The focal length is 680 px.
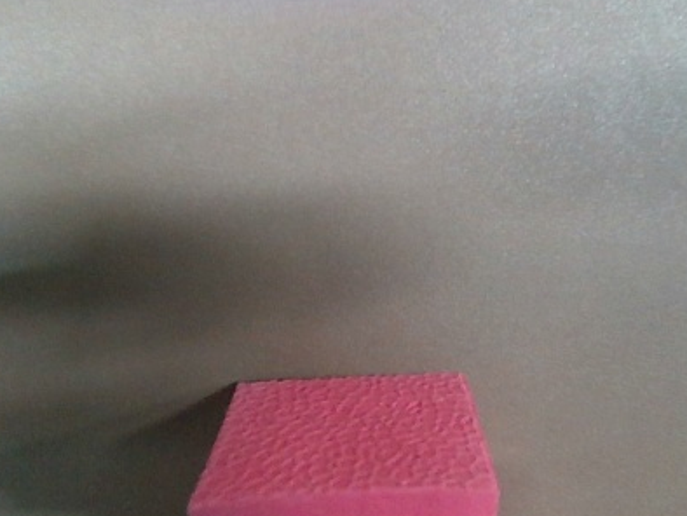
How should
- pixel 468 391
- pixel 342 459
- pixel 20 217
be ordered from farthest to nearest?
pixel 20 217 → pixel 468 391 → pixel 342 459

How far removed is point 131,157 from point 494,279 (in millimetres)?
98

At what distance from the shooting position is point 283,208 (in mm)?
176

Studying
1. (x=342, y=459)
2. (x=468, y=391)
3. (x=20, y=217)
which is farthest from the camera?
(x=20, y=217)

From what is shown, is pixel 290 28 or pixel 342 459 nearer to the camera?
pixel 342 459

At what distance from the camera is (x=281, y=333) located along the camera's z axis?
0.182 metres

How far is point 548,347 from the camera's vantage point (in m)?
0.176

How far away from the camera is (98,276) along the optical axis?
0.183 meters

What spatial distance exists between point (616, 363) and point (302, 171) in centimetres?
9.8

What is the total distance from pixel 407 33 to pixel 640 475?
0.135m

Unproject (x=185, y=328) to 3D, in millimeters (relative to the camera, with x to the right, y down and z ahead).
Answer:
(-42, 19, 184)

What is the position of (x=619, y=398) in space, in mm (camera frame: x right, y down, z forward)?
(76, 38, 177)

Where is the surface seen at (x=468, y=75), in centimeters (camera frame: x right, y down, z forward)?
(3.1, -4.5, 16.6)

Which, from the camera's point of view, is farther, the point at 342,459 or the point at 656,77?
the point at 656,77

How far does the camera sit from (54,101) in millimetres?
176

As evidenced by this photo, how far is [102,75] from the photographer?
6.84 inches

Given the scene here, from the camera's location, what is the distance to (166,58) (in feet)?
0.563

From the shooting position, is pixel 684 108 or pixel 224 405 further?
pixel 224 405

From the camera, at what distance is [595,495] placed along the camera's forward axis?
0.182m

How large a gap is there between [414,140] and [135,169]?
71 mm

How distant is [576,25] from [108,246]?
0.130 meters

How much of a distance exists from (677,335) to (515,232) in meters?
0.053

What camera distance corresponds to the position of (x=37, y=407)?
0.191 m
